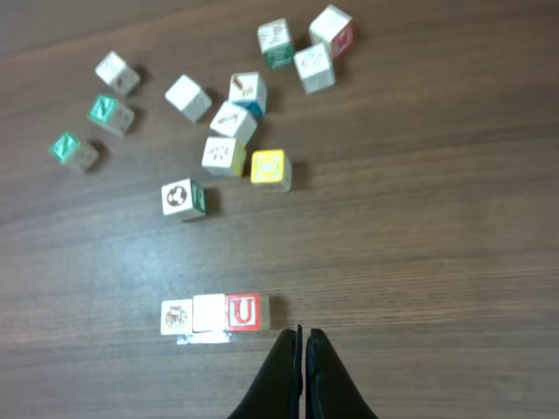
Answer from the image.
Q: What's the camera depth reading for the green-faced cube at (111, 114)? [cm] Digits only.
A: 40.4
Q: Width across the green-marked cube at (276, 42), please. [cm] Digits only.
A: 3.2
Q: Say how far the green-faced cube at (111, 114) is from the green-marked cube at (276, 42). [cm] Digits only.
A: 19.3
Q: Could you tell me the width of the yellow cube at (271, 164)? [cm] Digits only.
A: 3.5
